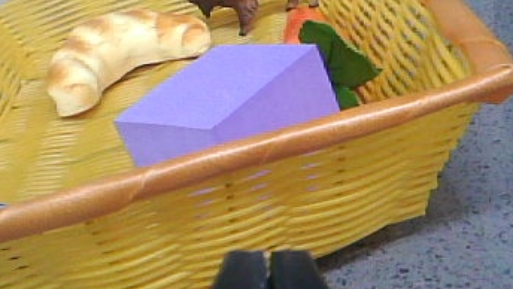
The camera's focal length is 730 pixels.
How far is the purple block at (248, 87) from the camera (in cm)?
27.2
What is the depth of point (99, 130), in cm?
41.9
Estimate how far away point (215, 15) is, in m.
0.539
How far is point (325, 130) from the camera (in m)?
0.203
